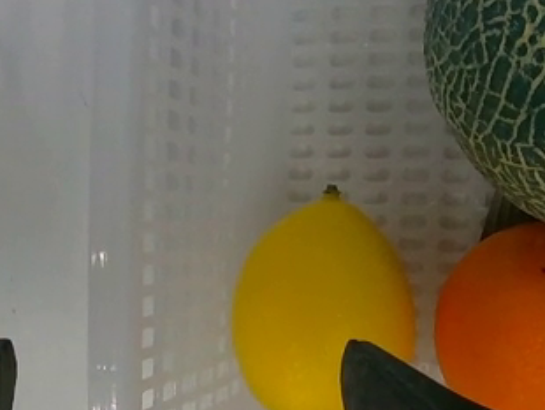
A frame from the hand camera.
- What depth would a depth sensor at the camera report for point (x=254, y=150)?
- 12.1 inches
- For the log: distance between point (x=187, y=328) and point (x=484, y=395)?
- 4.1 inches
- please estimate depth for point (x=391, y=234)
- 11.7 inches
- Compute the depth difference, point (x=69, y=347) minus point (x=187, y=328).
- 2.8 inches
- Camera distance of point (x=4, y=64)?
- 12.8 inches
- Depth estimate for point (x=326, y=345), please.
- 9.3 inches
- How far off is point (x=484, y=395) from whoever took this picture?
- 9.1 inches
